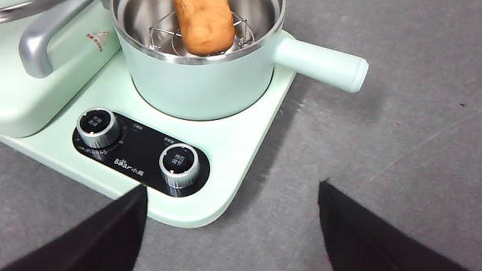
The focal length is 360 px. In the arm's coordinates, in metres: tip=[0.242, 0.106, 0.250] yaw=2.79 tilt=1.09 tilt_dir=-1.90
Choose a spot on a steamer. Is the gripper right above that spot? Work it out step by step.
Steamer: pixel (201, 89)
Going straight down, the gripper lands: below the picture
Offset right in the picture ≈ -0.031 m
Offset up in the picture ≈ 0.160 m
Picture right, in the arm's axes = (cos(yaw), sin(yaw)) = (cos(2.79), sin(2.79)) = (-0.939, 0.344)
Picture up, in the arm's axes = (-sin(yaw), cos(yaw)) = (-0.344, -0.939)
Move = offset right · picture right + offset up · picture up = -0.031 · (-0.939, 0.344) + 0.160 · (-0.344, -0.939) = (-0.026, -0.161) m
Target = tip + move = (0.242, 0.106) + (-0.026, -0.161) = (0.216, -0.055) m
Length of the move = √((-0.026)² + (-0.161)²) = 0.163 m
Lined up (within 0.02 m)? 0.163 ≥ 0.02, so no
